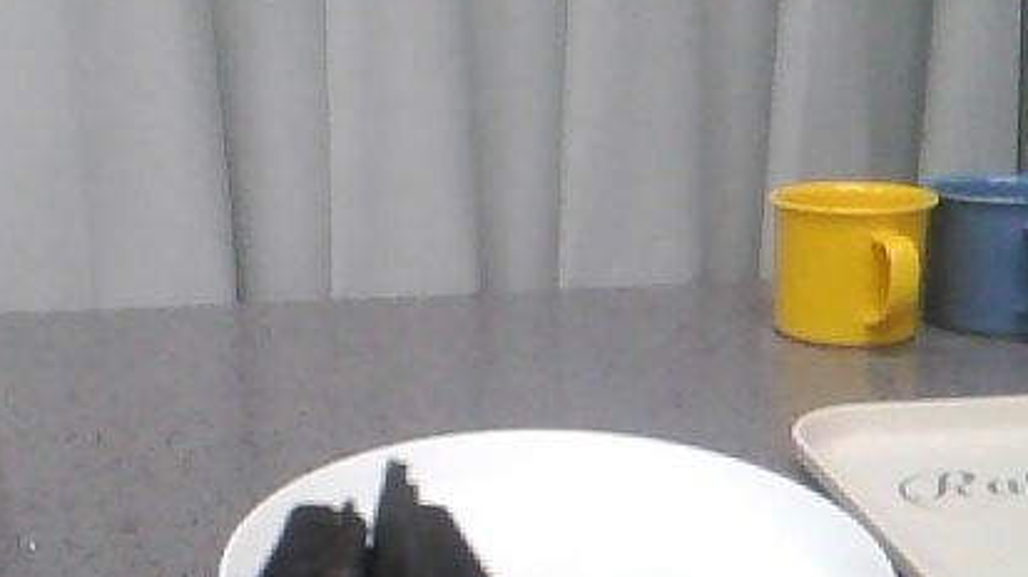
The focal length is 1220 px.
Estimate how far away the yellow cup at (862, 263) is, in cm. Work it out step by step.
Physical size ≈ 7.2 cm
Edges: (775, 263), (922, 263)
Size in pixels = 922 - 775 = 147 px
Depth = focal length · physical size / size in pixels = 1220 · 7.2 / 147 = 59.8 cm
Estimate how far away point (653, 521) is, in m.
0.403
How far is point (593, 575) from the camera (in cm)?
37.4
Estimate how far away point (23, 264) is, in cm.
71.5
